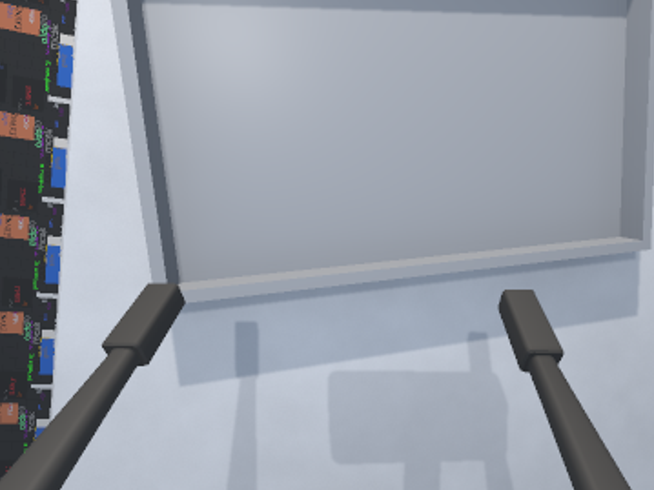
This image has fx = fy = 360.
If I'm looking through this camera, how far away is the tray at pixel (x=378, y=84)?
a. 172 mm
b. 365 mm
Answer:
a. 172 mm
How far does the camera sit from pixel (x=246, y=193)?
a. 178 mm
b. 59 mm
c. 103 mm
d. 34 mm
Answer:
a. 178 mm
Say how far pixel (x=199, y=294) is from pixel (x=246, y=193).
a. 435 mm
b. 103 mm
c. 50 mm
d. 212 mm
Answer:
c. 50 mm
Distance, pixel (x=214, y=106) to the tray at pixel (x=378, y=84)?
a. 78 mm
b. 142 mm
Answer:
a. 78 mm
